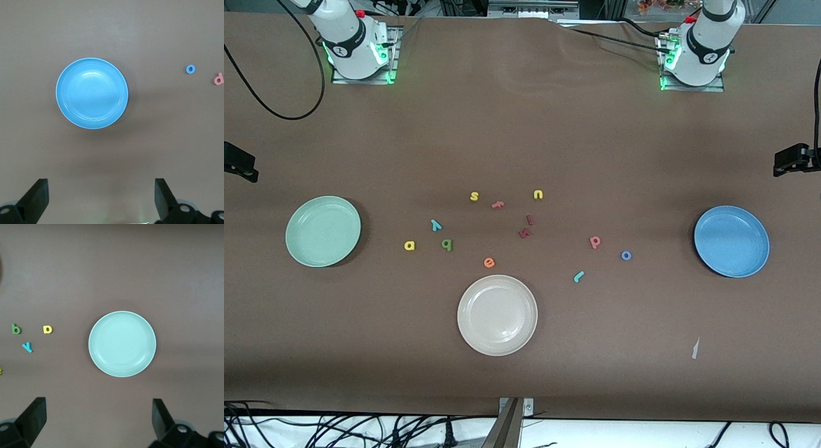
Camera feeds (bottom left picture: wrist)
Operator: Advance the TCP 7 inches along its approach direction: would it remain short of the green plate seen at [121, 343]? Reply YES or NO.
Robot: YES
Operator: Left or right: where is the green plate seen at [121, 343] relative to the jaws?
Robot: right
